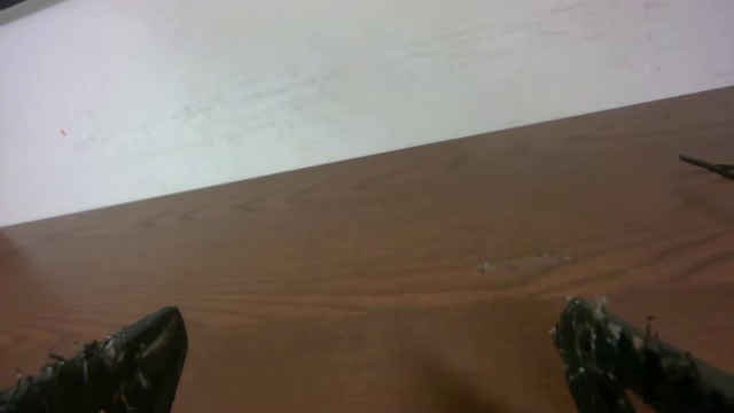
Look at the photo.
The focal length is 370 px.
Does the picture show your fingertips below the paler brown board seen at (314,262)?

yes

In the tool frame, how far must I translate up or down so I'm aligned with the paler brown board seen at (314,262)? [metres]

0.160 meters down

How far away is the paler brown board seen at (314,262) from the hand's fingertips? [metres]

0.328 meters

